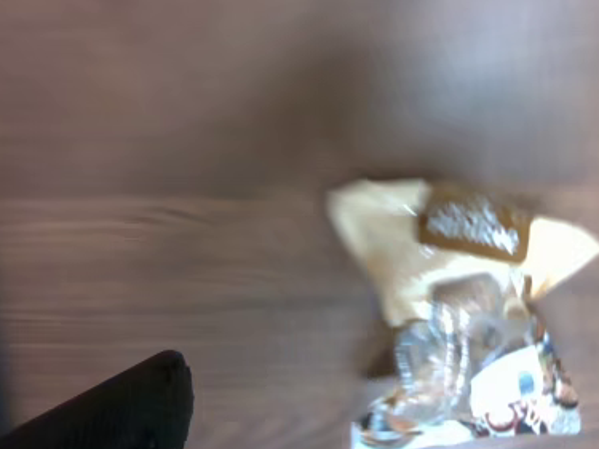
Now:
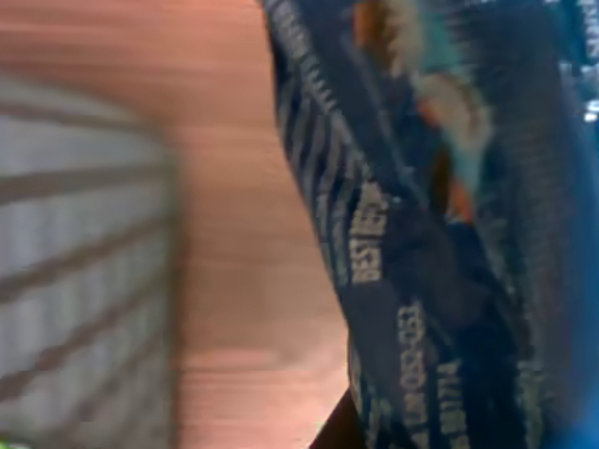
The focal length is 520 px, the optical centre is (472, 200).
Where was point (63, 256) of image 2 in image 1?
out of view
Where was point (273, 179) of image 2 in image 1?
[75, 237]
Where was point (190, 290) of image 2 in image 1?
[8, 367]
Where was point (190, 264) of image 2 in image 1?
[1, 341]
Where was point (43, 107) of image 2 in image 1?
out of view
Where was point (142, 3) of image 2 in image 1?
out of view
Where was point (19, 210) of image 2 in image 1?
out of view
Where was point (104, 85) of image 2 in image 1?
out of view
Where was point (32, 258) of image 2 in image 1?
out of view
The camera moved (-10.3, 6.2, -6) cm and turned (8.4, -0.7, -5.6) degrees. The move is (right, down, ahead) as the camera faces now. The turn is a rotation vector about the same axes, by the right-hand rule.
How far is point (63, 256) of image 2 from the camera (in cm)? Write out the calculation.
Match in image 1: out of view, so can't triangulate
Estimated depth ≈ 34.9 cm
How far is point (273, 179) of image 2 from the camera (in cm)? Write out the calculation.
Match in image 1: (75, 237)
Lens distortion: small
Corrected for the turn = (75, 237) rotated by (-8.4, 0.7, 5.6) degrees = (73, 275)
Parallax in x = 73 - 273 = -200 px
Pixels from centre = 73 - 472 = -399 px
Depth = (focal length * move right - pixels from centre * move ahead) / parallax = (520 * (-10.3) - (-399) * (-6)) / (-200) = (-5356 - 2394) / (-200) = -7750 / (-200) = 38.8 cm
